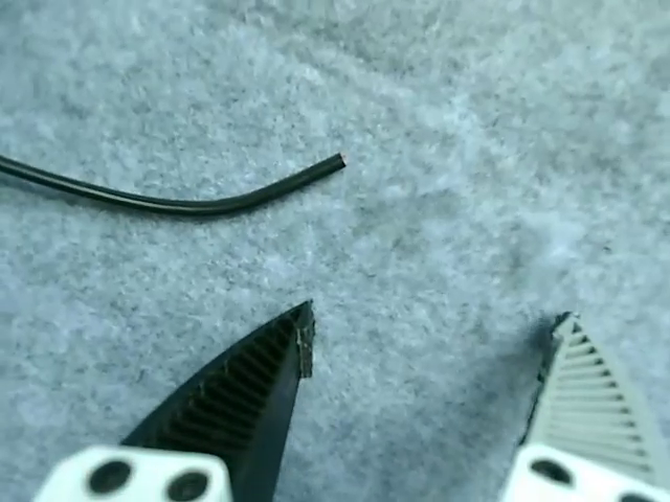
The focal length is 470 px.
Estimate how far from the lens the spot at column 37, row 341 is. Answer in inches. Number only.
5.6
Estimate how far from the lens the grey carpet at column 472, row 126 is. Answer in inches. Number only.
5.3
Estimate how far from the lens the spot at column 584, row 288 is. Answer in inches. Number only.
5.6
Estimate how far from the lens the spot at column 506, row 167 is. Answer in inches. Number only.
5.4
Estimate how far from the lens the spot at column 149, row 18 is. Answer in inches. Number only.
5.0
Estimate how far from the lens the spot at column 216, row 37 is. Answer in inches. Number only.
5.1
